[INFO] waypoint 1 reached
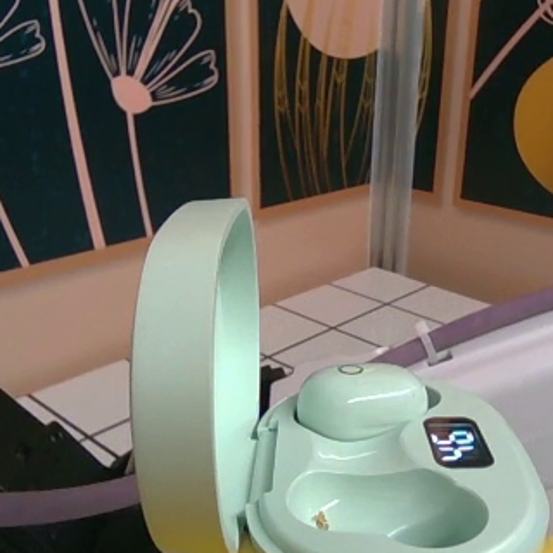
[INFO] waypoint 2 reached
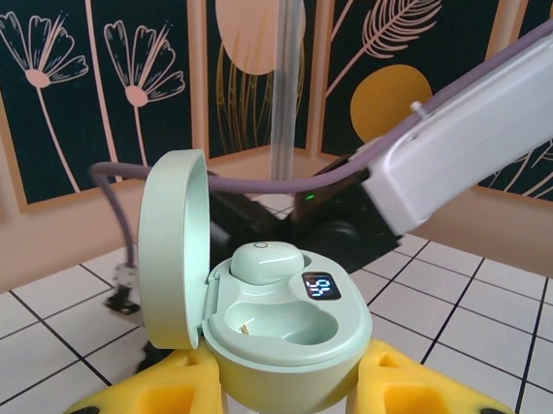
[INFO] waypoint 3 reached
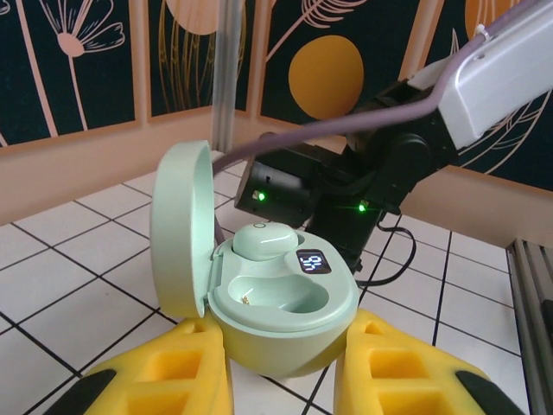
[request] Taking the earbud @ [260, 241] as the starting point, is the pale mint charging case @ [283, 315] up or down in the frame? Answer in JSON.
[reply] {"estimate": "down"}
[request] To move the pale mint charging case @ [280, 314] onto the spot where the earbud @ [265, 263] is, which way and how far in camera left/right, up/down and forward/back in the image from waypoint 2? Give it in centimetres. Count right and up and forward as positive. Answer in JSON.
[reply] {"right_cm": -0.4, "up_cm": 1.2, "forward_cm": 1.3}
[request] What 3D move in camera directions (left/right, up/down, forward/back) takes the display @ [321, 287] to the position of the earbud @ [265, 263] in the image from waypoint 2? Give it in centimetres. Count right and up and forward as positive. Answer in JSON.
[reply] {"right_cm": -1.5, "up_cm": 0.6, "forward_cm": 0.6}
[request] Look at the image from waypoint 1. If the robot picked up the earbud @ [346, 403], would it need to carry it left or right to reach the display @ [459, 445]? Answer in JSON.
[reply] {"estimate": "right"}
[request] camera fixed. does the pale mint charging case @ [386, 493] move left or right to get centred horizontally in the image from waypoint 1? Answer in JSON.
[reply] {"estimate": "left"}
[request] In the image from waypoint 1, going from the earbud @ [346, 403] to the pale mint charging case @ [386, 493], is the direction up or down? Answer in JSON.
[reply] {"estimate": "down"}
